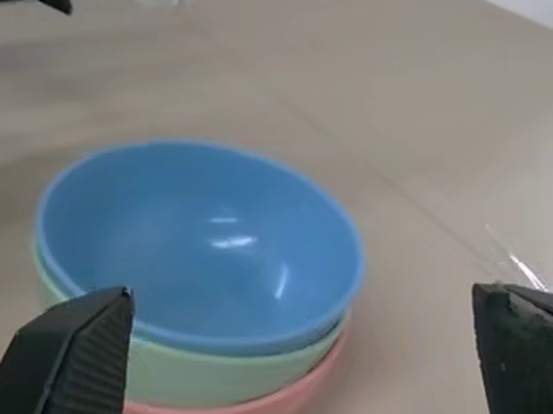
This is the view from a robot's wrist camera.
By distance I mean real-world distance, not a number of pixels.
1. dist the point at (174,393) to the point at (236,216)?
roughly 118 mm
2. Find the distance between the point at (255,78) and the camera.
roughly 603 mm
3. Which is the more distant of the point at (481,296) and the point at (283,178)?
the point at (283,178)
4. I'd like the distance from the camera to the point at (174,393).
roughly 229 mm
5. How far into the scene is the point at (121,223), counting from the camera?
roughly 307 mm
